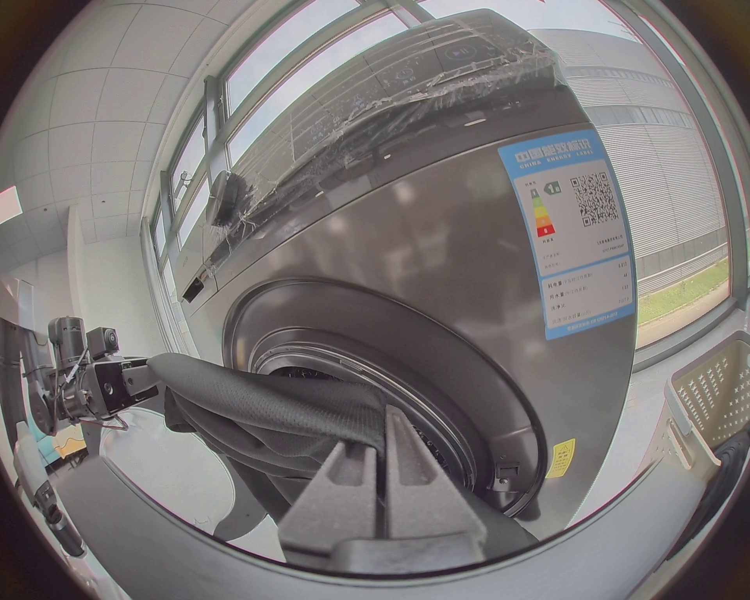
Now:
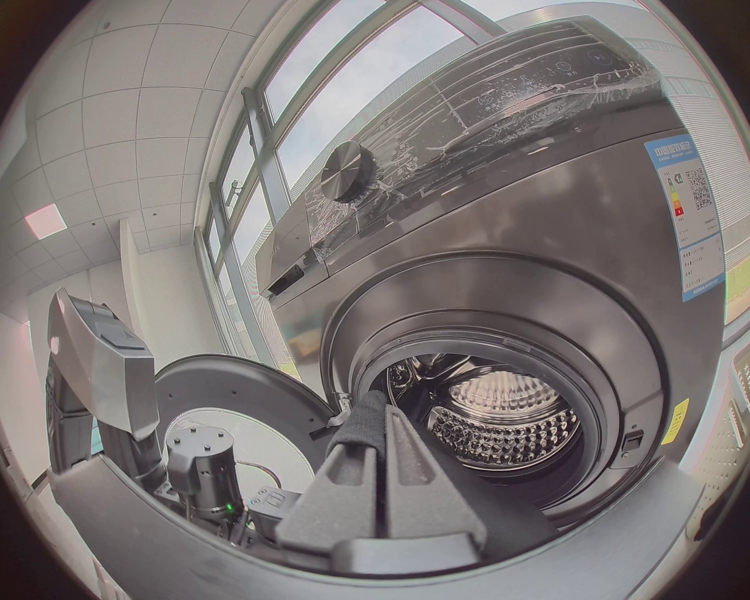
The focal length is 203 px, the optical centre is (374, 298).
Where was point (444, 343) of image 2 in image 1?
[298, 358]
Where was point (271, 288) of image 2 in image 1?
[184, 296]
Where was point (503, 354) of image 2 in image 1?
[343, 373]
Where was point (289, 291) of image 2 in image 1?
[196, 300]
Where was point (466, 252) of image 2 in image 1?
[299, 279]
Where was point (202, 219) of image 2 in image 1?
[150, 209]
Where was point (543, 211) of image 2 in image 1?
[357, 241]
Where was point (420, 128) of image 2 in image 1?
[269, 160]
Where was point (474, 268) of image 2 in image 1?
[309, 294]
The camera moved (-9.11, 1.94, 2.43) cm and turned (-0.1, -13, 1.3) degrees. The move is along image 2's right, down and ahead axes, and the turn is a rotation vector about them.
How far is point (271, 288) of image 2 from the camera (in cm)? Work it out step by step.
Match in image 1: (184, 296)
Lens distortion: too large to triangulate
Depth by eye ≈ 32.9 cm
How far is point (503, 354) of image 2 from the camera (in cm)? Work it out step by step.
Match in image 1: (343, 373)
Lens distortion: too large to triangulate
Depth by eye ≈ 14.3 cm
